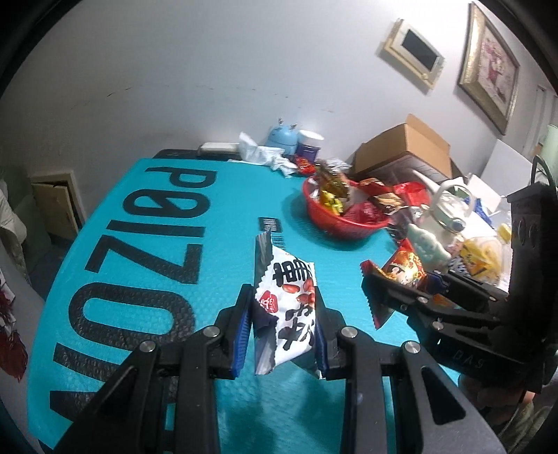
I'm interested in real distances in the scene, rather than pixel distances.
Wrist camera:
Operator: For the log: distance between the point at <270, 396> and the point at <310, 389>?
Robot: about 4.3 centimetres
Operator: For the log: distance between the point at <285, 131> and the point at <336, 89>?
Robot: about 21.4 centimetres
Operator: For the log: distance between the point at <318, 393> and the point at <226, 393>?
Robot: about 9.3 centimetres
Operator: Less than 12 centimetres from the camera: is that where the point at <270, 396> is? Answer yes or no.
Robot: no
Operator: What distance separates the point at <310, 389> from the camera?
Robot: about 17.9 centimetres
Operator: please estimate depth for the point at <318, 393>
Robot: about 17.7 centimetres
